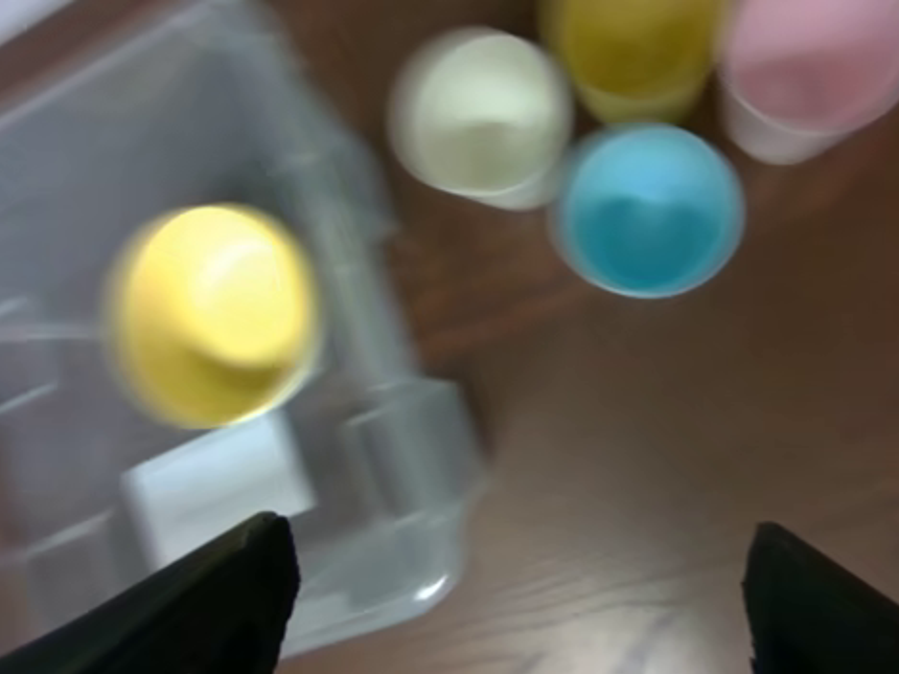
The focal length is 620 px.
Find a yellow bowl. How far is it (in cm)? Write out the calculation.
Pixel: (213, 290)
Endpoints: (189, 209), (236, 420)
Size in pixels = √((236 - 189)² + (420 - 209)²) = 216 px
Actual size ≈ 11.8 cm
Distance = focal length × actual size / size in pixels = 620 × 11.8 / 216 = 33.9 cm
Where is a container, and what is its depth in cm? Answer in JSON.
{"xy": [183, 123], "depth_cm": 33.0}
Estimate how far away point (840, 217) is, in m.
0.33
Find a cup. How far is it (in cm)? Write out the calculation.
Pixel: (646, 223)
Endpoints: (621, 294), (683, 130)
Size in pixels = √((683 - 621)² + (294 - 130)²) = 175 px
Actual size ≈ 7.7 cm
Distance = focal length × actual size / size in pixels = 620 × 7.7 / 175 = 27.3 cm
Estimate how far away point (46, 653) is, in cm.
6.2
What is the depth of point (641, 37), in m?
0.30
